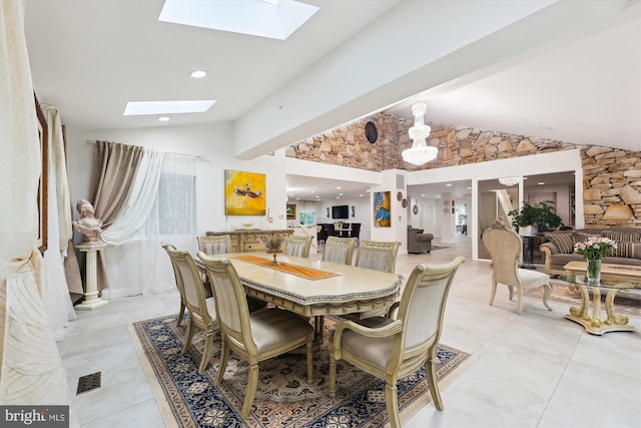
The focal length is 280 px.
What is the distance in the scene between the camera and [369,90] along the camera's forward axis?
96.3 inches

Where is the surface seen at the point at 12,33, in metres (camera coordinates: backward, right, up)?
(-0.89, -0.97, 0.57)

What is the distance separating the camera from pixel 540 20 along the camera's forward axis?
5.14 feet

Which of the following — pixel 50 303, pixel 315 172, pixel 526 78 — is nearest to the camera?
pixel 50 303

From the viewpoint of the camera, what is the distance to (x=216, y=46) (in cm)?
239

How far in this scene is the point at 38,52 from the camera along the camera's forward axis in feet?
6.59

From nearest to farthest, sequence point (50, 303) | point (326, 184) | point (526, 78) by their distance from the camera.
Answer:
point (50, 303) < point (526, 78) < point (326, 184)

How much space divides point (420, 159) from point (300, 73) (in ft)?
11.3

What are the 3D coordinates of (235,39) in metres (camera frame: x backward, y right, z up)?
(-2.33, -0.70, 1.44)

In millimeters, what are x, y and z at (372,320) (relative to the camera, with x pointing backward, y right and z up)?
(-2166, 396, -814)

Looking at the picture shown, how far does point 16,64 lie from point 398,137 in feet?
31.1

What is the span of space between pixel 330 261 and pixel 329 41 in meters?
2.29

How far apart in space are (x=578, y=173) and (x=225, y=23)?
731cm

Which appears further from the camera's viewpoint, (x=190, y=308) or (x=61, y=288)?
(x=61, y=288)

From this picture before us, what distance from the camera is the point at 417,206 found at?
41.7 ft

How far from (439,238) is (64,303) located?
13.6 metres

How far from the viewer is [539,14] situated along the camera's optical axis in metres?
1.52

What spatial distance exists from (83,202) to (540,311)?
6093mm

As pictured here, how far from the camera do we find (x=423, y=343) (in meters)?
1.66

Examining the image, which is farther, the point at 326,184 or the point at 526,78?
the point at 326,184

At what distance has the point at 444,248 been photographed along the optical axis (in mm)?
10633

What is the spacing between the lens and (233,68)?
2.88m

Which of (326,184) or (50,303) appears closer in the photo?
(50,303)
